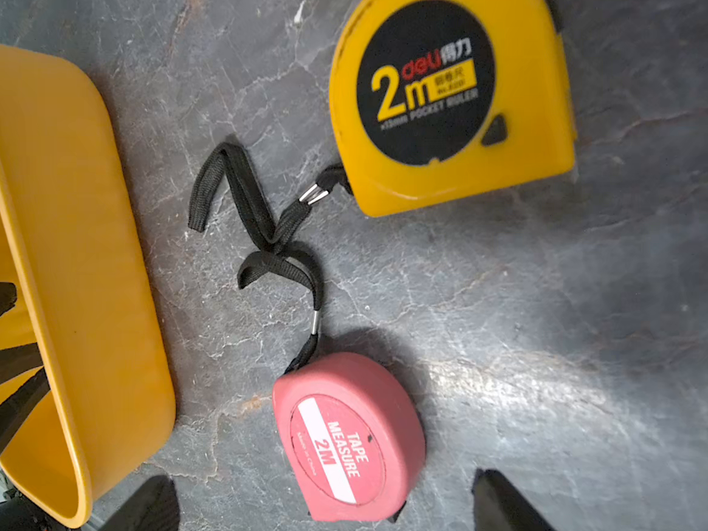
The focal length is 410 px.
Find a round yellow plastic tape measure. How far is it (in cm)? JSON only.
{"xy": [448, 78], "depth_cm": 9.7}
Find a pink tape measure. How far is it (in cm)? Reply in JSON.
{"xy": [347, 419], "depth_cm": 14.9}
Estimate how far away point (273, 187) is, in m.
0.170
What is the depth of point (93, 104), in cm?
21.4
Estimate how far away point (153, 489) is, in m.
0.084
